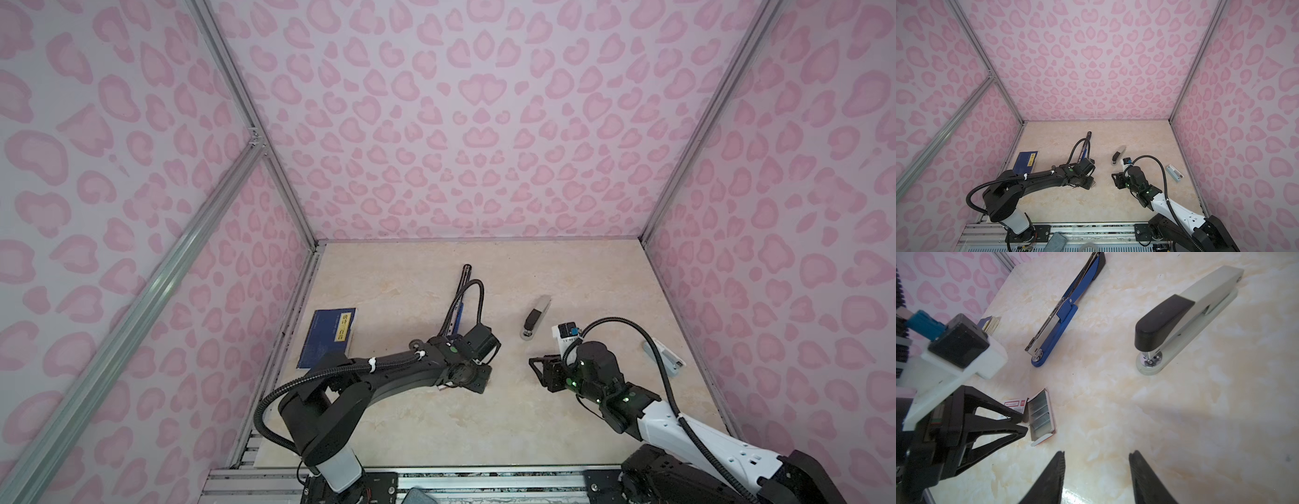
Q: The opened blue stapler at (1068,315) left of the gripper?
1) Yes
2) No
A: 1
Q: How far forward must the end effector still travel before its fingertips come level with the opened blue stapler at (1068,315)?
1) 19 cm
2) 27 cm
3) 13 cm
4) 38 cm
A: 2
Q: Going by the picture from the wrist, should the gripper shift up or shift down to point at the opened blue stapler at (1068,315)?
1) down
2) up
A: 2
